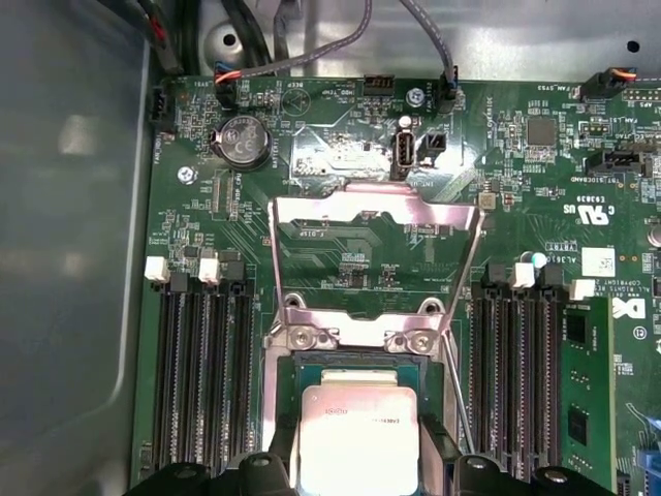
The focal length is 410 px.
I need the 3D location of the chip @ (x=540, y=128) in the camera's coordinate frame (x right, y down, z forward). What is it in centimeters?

8.7, -5.1, 16.8

